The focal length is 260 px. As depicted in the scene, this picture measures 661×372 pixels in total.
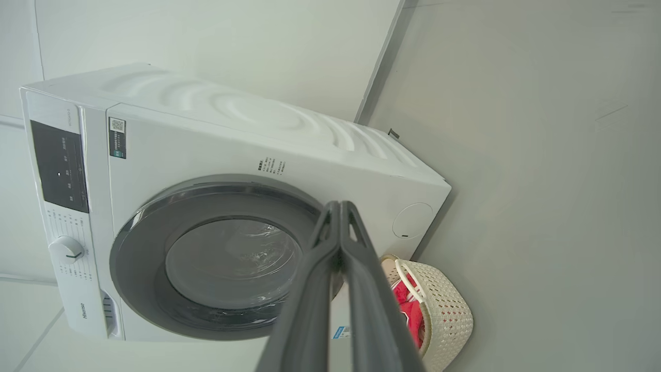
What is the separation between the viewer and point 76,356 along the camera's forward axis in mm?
718

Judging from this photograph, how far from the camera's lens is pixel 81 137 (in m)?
0.31

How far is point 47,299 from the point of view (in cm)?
78.9

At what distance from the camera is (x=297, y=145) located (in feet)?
1.17

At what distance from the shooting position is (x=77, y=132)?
0.31m

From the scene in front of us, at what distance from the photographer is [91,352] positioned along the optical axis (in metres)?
0.74

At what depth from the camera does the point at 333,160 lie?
0.36 metres

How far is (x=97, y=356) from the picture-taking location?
0.74 m
